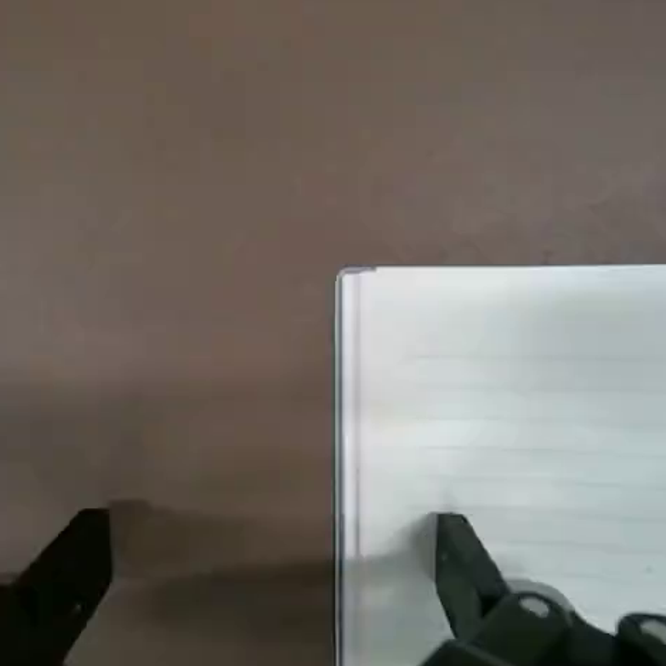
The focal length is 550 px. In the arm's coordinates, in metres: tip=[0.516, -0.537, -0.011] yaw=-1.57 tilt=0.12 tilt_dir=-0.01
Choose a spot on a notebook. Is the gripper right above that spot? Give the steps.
Notebook: pixel (565, 406)
Going straight down, the gripper lands at: (275, 518)
Offset right in the image ~ 0.078 m
Offset up in the image ~ 0.033 m
Image right, in the arm's axes = (cos(yaw), sin(yaw)) = (cos(-1.57), sin(-1.57)) = (0.001, -1.000)
Image up, in the arm's axes = (-sin(yaw), cos(yaw)) = (1.000, 0.001)
Move = offset right * image right + offset up * image up = 0.078 * (0.001, -1.000) + 0.033 * (1.000, 0.001) = (0.033, -0.078) m
Target = tip + move = (0.516, -0.537) + (0.033, -0.078) = (0.549, -0.615) m
Distance to move = sqrt(0.033**2 + (-0.078)**2) = 0.085 m
Lined up (within 0.02 m)? 0.085 >= 0.02, so no
